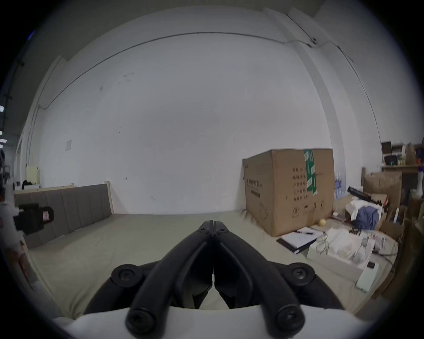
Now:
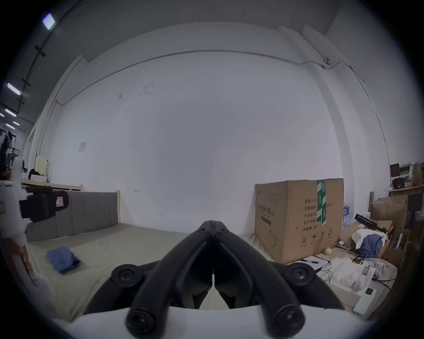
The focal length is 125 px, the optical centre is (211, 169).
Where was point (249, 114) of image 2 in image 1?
[231, 90]
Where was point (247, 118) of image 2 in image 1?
[229, 94]
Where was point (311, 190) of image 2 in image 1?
[299, 159]
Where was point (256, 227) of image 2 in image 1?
[247, 202]
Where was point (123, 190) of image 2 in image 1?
[112, 180]
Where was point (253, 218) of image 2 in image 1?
[243, 193]
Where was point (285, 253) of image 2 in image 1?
[277, 224]
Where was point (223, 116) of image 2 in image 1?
[205, 94]
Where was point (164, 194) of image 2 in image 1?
[152, 178]
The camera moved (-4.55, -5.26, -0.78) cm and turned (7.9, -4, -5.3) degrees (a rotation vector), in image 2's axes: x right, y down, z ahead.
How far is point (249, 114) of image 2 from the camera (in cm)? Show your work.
Match in image 1: (231, 90)
Lens distortion: too large to triangulate
Estimated depth ≈ 131.7 cm
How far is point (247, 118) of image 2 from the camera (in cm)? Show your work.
Match in image 1: (229, 94)
Lens distortion: too large to triangulate
Estimated depth ≈ 131.0 cm
